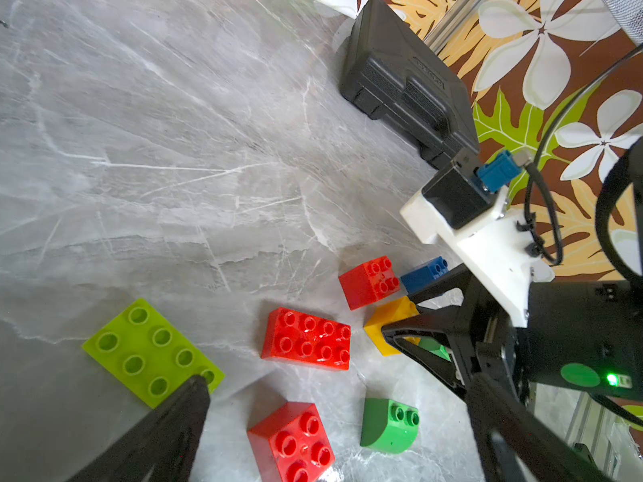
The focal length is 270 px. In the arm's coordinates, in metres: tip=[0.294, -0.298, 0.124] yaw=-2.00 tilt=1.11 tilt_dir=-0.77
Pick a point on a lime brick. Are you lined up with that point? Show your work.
Lime brick: at (139, 347)
Going straight down, the gripper lands at: (240, 400)
Offset right in the image ≈ -0.062 m
Offset up in the image ≈ 0.021 m
Image right, in the arm's axes = (cos(yaw), sin(yaw)) = (cos(-2.00), sin(-2.00)) = (-0.416, -0.909)
Image up, in the arm's axes = (-sin(yaw), cos(yaw)) = (0.909, -0.416)
Move = offset right * image right + offset up * image up = -0.062 * (-0.416, -0.909) + 0.021 * (0.909, -0.416) = (0.045, 0.048) m
New position = tip + move = (0.294, -0.298) + (0.045, 0.048) = (0.339, -0.250) m
Length of the move = sqrt(0.045^2 + 0.048^2) = 0.066 m
Lined up (within 0.02 m)? 0.066 >= 0.02, so no
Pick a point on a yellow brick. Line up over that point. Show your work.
Yellow brick: at (399, 310)
Going straight down, the gripper lands at: (240, 400)
Offset right in the image ≈ 0.114 m
Offset up in the image ≈ 0.063 m
Image right, in the arm's axes = (cos(yaw), sin(yaw)) = (cos(-2.00), sin(-2.00)) = (-0.416, -0.909)
Image up, in the arm's axes = (-sin(yaw), cos(yaw)) = (0.909, -0.416)
Move = offset right * image right + offset up * image up = 0.114 * (-0.416, -0.909) + 0.063 * (0.909, -0.416) = (0.010, -0.130) m
New position = tip + move = (0.294, -0.298) + (0.010, -0.130) = (0.304, -0.428) m
Length of the move = sqrt(0.010^2 + (-0.130)^2) = 0.130 m
Lined up before moving (within 0.02 m)? 0.130 >= 0.02, so no
